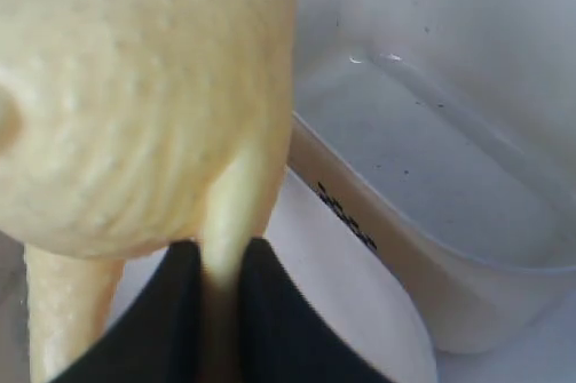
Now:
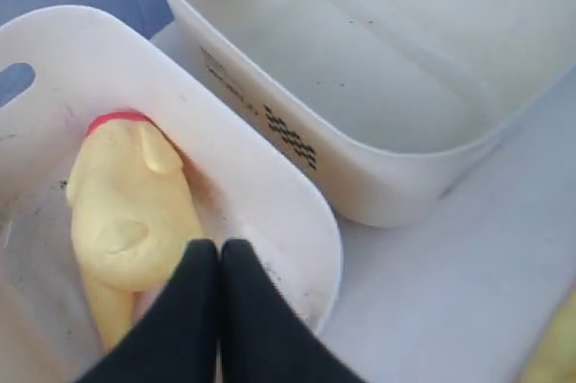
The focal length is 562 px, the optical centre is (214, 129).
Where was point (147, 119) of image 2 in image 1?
hidden
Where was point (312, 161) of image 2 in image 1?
hidden
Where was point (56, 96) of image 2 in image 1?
hidden
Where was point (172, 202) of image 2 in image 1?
hidden
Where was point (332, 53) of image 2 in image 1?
[397, 135]
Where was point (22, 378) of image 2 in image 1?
out of view
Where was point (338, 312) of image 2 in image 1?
out of view
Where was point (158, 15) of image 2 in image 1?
hidden
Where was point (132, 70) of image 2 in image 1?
hidden
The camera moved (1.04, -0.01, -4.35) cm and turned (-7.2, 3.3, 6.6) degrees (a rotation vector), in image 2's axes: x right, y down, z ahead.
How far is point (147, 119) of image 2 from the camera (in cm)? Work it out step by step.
Same point in image 1: hidden, so can't triangulate
Depth by eye ~ 40.5 cm
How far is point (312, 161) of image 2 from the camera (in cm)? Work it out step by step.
Same point in image 1: hidden, so can't triangulate
Depth by eye ~ 34.5 cm
